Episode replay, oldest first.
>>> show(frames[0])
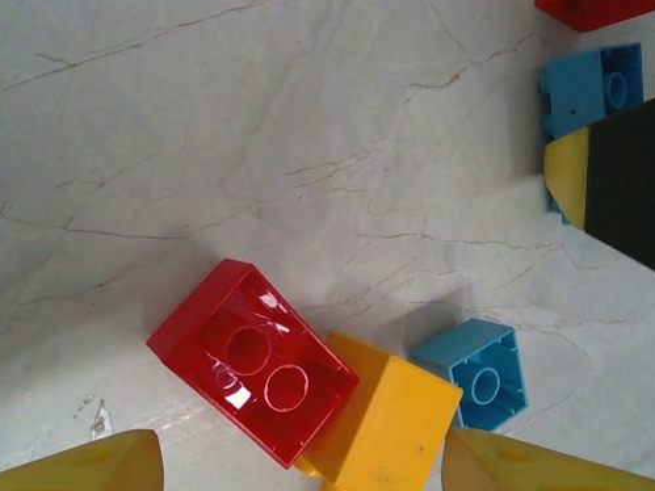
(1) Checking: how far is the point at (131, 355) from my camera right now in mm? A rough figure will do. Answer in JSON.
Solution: {"estimate_mm": 135}
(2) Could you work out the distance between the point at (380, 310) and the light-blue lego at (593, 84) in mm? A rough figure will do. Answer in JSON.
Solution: {"estimate_mm": 114}
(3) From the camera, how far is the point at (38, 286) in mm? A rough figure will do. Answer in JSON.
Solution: {"estimate_mm": 122}
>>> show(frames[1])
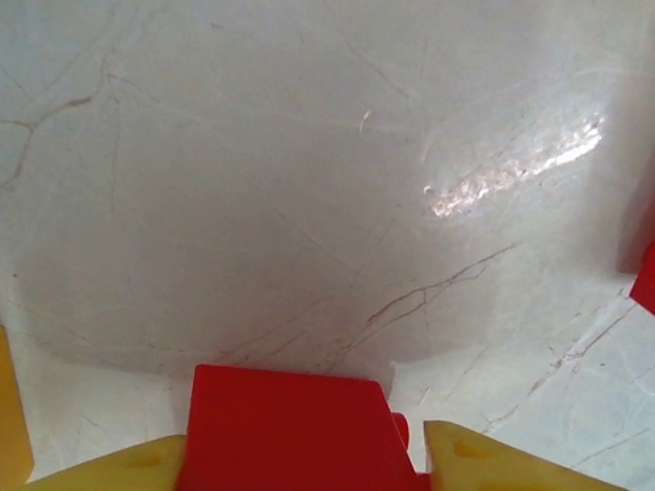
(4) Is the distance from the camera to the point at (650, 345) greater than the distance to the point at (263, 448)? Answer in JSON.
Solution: {"estimate": true}
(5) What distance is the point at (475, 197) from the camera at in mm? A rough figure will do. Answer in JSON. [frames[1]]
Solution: {"estimate_mm": 96}
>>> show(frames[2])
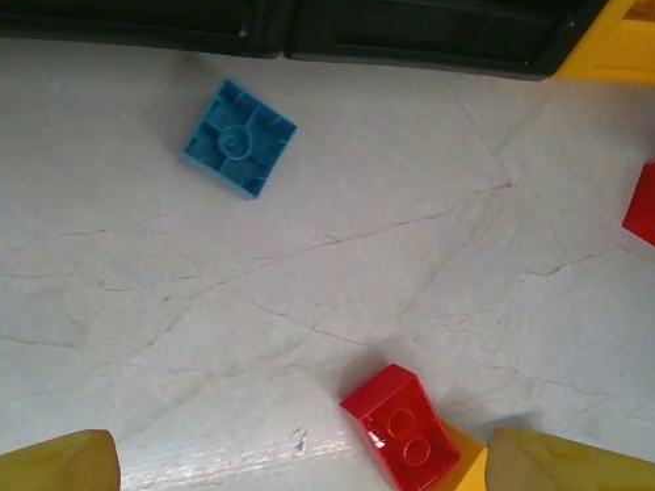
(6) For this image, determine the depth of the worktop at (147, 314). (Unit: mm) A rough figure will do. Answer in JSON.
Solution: {"estimate_mm": 197}
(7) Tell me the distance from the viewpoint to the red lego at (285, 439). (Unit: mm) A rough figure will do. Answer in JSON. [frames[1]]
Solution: {"estimate_mm": 88}
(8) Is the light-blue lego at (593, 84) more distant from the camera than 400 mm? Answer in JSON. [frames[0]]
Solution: {"estimate": false}
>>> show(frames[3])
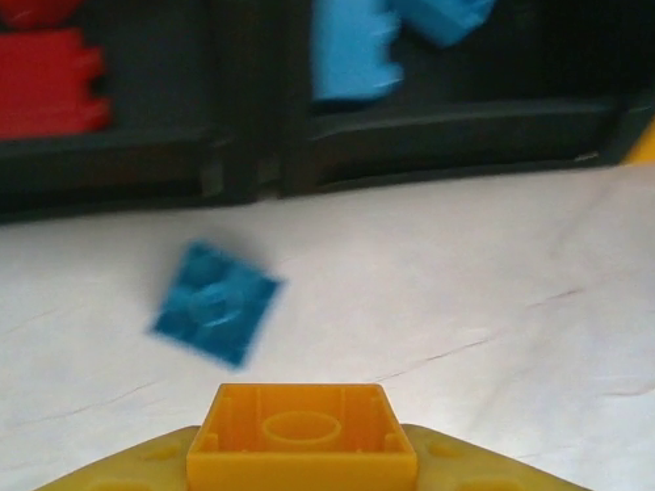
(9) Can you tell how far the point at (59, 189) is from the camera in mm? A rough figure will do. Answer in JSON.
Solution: {"estimate_mm": 134}
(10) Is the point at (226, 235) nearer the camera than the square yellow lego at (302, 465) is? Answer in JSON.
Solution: {"estimate": false}
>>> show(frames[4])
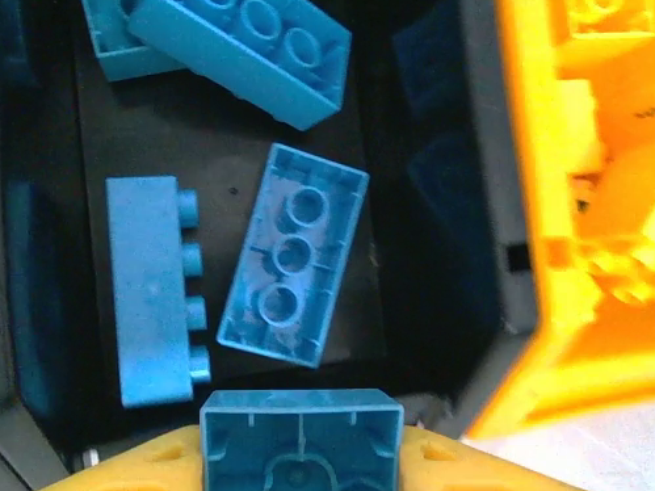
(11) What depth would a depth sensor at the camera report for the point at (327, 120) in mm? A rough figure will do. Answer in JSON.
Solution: {"estimate_mm": 192}
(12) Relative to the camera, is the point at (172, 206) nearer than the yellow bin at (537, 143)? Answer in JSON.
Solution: {"estimate": false}
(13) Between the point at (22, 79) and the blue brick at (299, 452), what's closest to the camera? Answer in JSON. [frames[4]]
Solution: {"estimate": "blue brick at (299, 452)"}
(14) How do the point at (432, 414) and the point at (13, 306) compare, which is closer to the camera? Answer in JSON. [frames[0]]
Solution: {"estimate": "point at (13, 306)"}
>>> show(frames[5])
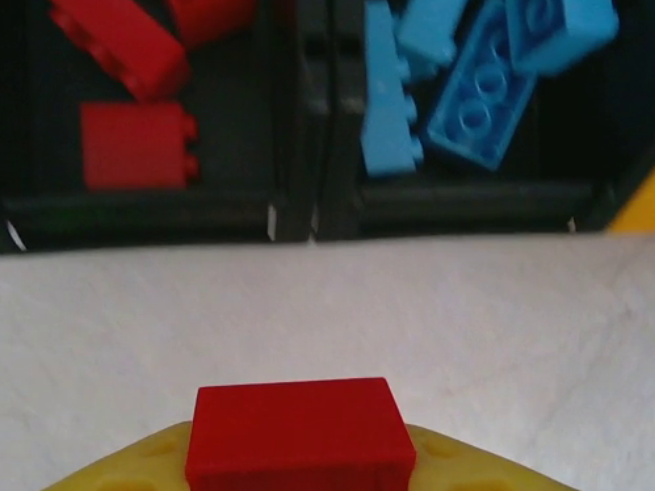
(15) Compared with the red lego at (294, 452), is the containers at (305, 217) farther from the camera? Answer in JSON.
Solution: {"estimate": true}
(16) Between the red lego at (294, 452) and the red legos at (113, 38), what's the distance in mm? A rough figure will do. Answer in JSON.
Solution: {"estimate_mm": 172}
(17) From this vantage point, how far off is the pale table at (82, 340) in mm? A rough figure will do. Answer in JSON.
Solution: {"estimate_mm": 210}
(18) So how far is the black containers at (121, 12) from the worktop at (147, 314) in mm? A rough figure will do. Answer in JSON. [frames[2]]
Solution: {"estimate_mm": 107}
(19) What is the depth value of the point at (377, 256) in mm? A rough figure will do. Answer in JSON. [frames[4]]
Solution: {"estimate_mm": 188}
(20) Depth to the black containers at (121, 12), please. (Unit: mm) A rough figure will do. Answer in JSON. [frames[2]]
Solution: {"estimate_mm": 159}
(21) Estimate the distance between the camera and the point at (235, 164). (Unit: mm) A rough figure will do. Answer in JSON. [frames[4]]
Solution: {"estimate_mm": 181}
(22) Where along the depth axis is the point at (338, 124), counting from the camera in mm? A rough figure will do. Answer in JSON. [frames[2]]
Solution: {"estimate_mm": 224}
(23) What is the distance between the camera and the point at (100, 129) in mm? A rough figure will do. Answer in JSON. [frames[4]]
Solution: {"estimate_mm": 172}
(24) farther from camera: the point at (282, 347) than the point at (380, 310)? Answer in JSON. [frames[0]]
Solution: {"estimate": false}
